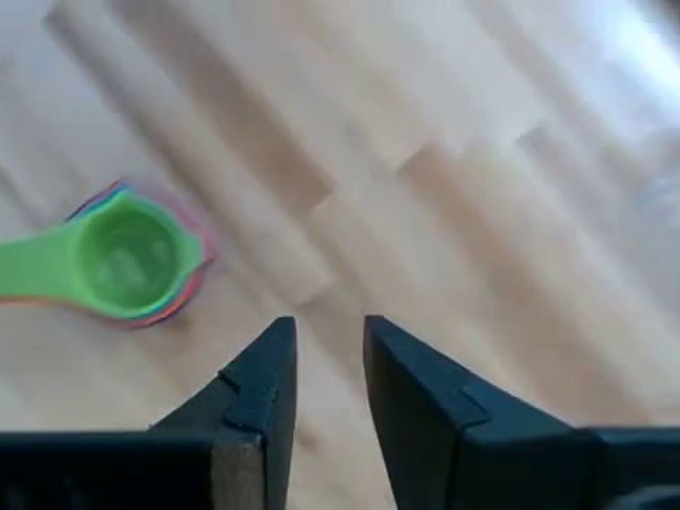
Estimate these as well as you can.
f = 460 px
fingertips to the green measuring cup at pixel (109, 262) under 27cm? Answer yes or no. Yes
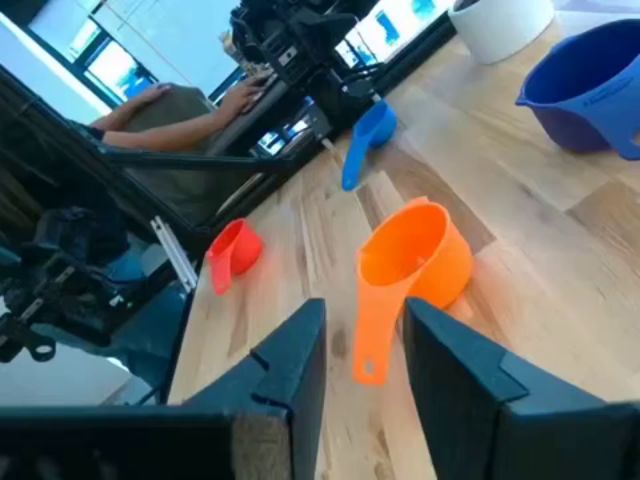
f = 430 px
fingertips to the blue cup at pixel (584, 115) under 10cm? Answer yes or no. No
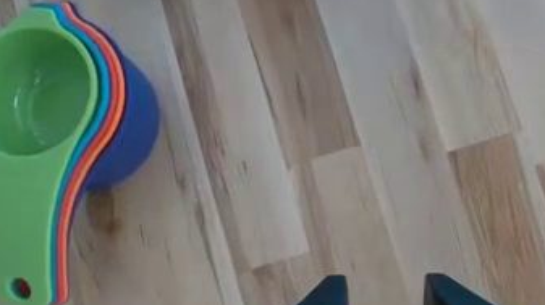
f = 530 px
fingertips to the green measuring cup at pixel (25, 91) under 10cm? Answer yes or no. No
